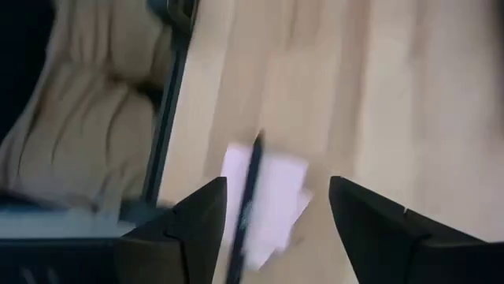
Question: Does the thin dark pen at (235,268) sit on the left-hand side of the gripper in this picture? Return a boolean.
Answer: True

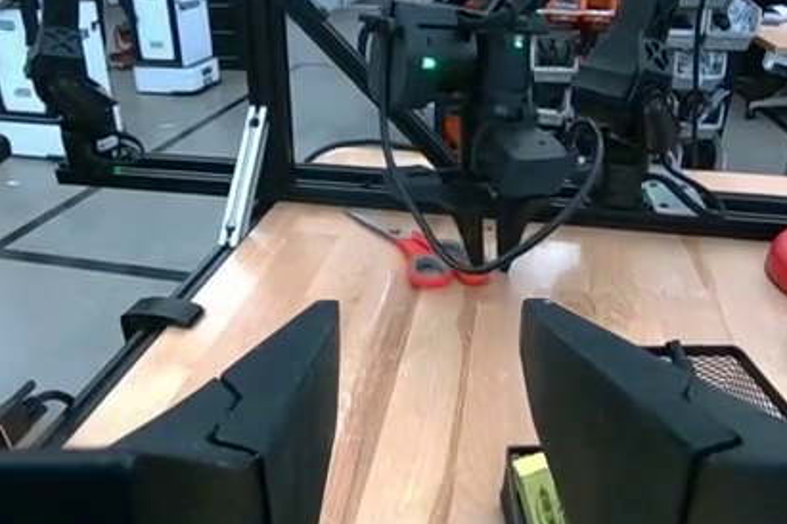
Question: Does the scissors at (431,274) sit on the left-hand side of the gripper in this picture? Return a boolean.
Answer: False

